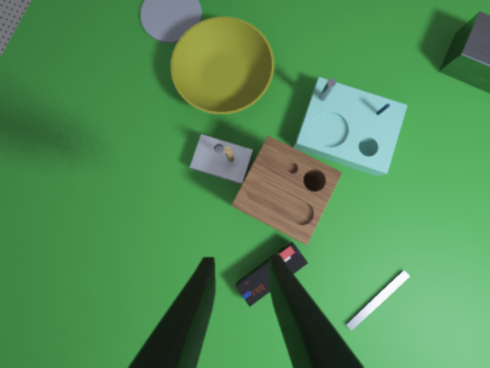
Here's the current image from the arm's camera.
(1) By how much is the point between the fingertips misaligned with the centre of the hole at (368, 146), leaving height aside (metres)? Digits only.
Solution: 0.200
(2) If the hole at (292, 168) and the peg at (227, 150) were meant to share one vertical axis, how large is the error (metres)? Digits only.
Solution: 0.077
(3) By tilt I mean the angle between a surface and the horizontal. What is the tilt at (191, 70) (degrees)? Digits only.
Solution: 37
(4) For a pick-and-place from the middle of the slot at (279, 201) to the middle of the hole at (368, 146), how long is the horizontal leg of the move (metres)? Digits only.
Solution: 0.140
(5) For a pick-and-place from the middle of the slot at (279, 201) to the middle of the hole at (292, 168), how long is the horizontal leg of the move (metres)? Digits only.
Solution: 0.040
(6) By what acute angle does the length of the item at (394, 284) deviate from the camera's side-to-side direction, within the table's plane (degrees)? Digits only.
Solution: 41
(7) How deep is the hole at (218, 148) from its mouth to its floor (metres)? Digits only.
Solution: 0.009
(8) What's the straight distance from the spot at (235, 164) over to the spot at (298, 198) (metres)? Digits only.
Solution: 0.098
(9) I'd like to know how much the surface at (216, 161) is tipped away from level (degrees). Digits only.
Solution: 0
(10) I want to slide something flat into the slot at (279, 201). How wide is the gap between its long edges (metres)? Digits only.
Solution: 0.026
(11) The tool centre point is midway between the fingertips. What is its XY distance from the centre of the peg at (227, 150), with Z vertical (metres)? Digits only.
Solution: 0.113
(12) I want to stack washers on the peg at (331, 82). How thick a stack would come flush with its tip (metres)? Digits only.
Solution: 0.041
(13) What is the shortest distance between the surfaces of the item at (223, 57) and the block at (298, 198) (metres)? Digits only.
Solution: 0.053
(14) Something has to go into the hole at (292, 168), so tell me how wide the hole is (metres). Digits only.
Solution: 0.012
